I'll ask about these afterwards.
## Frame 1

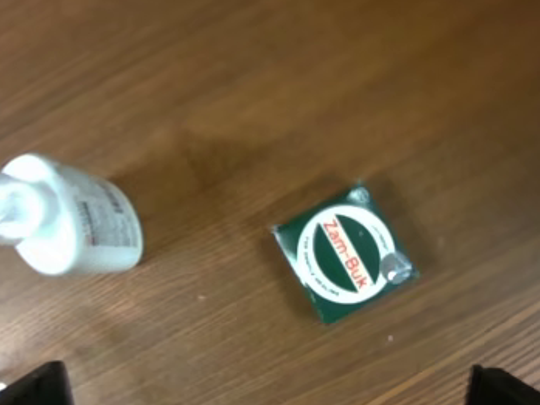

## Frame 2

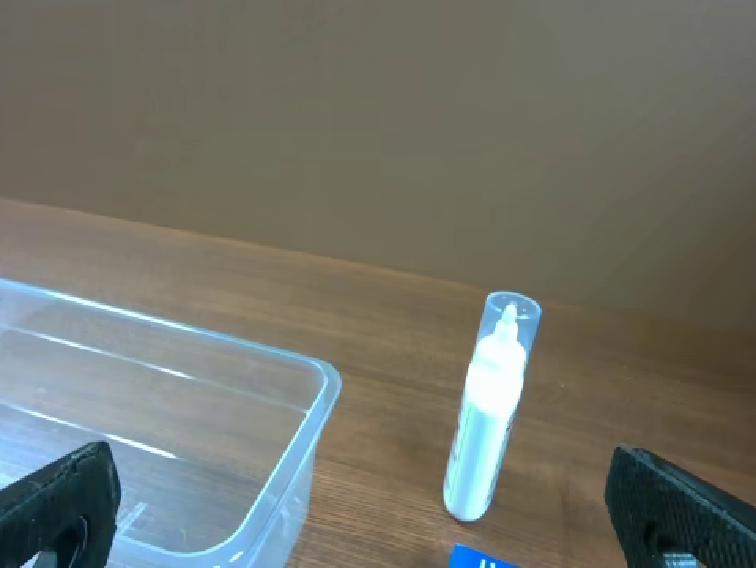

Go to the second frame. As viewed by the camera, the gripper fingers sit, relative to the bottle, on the left.
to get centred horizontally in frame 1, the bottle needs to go right.
